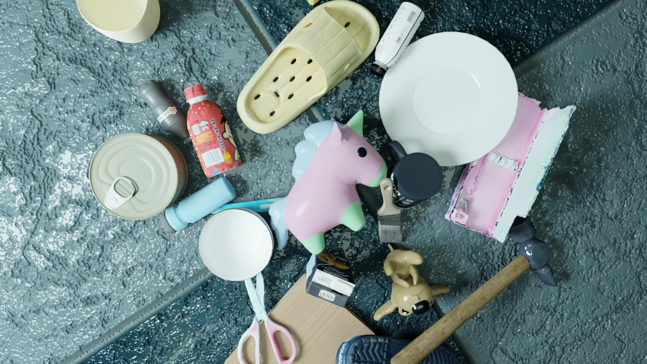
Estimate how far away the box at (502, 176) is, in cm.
71.2
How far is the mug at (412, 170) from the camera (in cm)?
71.6
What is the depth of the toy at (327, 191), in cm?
70.8
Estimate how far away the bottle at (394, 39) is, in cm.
71.9
